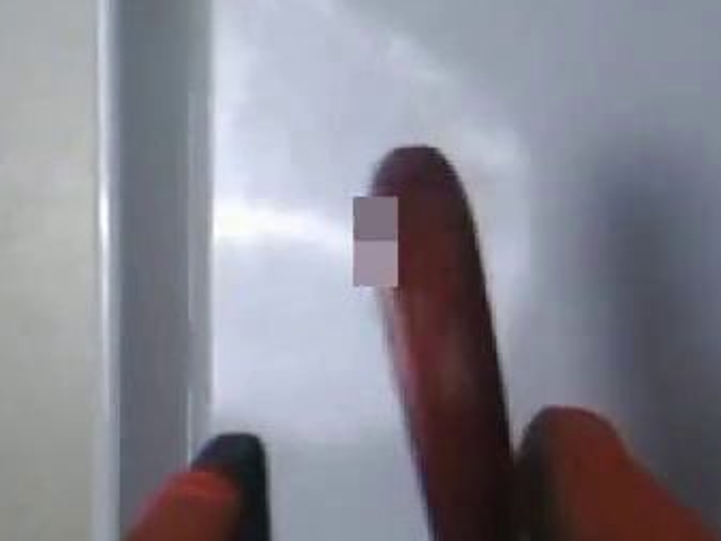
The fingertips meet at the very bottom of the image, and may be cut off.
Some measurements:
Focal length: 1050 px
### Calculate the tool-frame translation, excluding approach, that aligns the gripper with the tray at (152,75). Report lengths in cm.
Shift 4.4 cm left and 3.2 cm up.

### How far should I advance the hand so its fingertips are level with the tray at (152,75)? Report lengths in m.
0.088 m from the fingertips.

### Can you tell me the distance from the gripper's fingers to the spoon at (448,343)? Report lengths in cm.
Looks like 3.0 cm.

